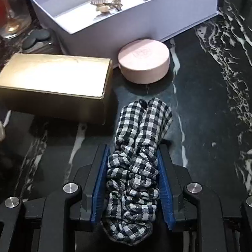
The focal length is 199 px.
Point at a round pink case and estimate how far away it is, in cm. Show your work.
Pixel: (144, 64)
Opposite edges: (118, 63), (169, 60)
Size in the image = √((169 - 118)² + (63 - 60)²) = 51 px
Physical size ≈ 4.7 cm
Distance from the camera = focal length · physical size / size in the image = 199 · 4.7 / 51 = 18.3 cm
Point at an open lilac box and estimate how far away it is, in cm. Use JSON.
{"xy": [136, 28], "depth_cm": 19.8}
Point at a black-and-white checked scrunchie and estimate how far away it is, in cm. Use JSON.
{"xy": [139, 135], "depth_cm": 11.6}
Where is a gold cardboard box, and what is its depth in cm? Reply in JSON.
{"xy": [52, 80], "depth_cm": 14.6}
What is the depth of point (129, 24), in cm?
19.0
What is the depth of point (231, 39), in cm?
22.2
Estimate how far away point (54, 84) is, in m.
0.14
